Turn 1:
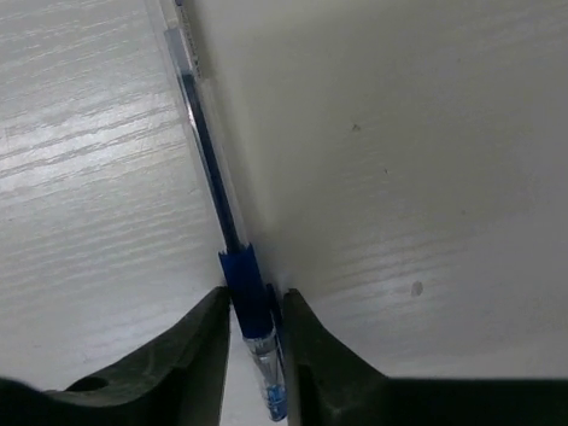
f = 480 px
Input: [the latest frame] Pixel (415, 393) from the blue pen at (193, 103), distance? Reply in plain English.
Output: About 0.107 metres.
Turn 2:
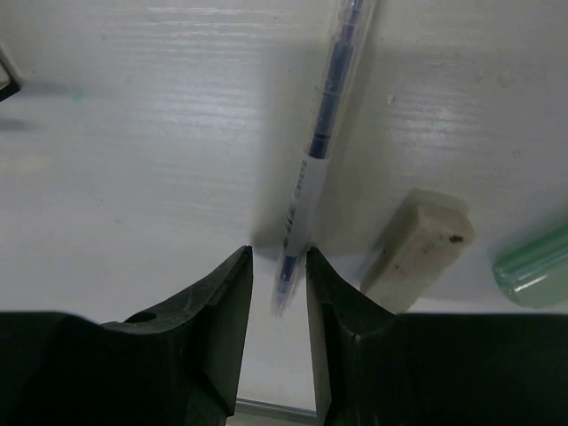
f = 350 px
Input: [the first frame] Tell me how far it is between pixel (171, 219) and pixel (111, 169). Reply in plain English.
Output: It's about 0.022 metres.
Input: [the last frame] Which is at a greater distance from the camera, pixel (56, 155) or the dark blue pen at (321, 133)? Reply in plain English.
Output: It would be pixel (56, 155).
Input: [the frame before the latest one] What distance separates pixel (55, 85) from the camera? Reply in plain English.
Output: Pixel (55, 85) sits about 0.125 metres away.
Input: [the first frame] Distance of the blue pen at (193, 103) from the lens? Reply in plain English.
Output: 0.126 metres.
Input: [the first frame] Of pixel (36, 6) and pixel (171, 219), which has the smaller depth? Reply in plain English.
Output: I'd say pixel (36, 6).
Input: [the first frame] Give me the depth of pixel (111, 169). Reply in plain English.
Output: Roughly 0.133 metres from the viewpoint.
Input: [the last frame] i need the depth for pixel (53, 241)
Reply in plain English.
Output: Around 0.177 metres.
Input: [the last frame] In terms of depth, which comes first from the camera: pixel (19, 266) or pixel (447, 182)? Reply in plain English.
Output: It's pixel (447, 182).
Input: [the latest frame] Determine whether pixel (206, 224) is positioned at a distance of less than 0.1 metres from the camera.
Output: no
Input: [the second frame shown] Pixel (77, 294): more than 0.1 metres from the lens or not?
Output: yes
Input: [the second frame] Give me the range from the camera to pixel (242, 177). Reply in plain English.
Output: 0.129 metres from the camera.
